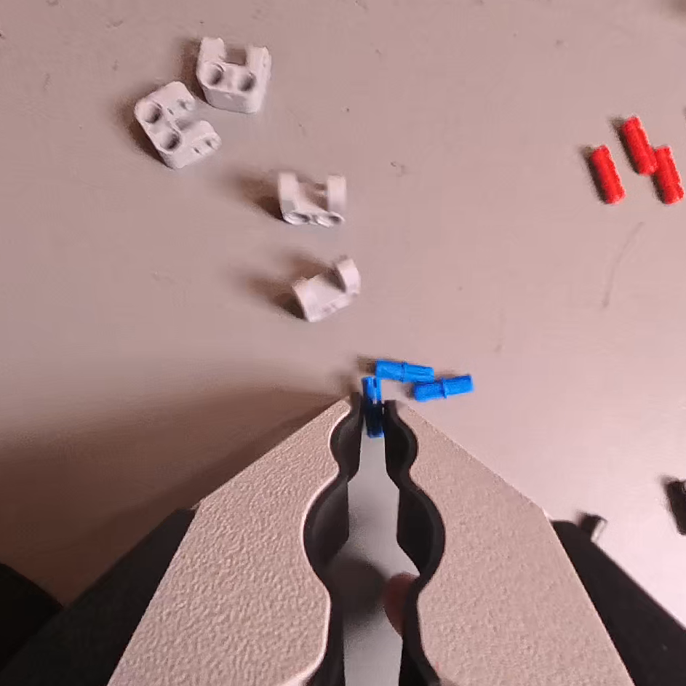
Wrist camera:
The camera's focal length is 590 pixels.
### How far into the scene is the point at (442,0), counting from the camera?
[a] 0.186 m [b] 0.121 m
a

### From this vantage point, how far off is the point at (108,617)?
[a] 0.113 m [b] 0.073 m
b

### How far is the point at (206,1) located from the point at (99,607)?
[a] 0.319 m [b] 0.166 m
b

### How much distance separates the camera from the point at (12,516)?
[a] 0.227 m [b] 0.339 m [c] 0.151 m
c

### What distance separates the point at (29,501) from the camera?
[a] 0.152 m [b] 0.072 m
a

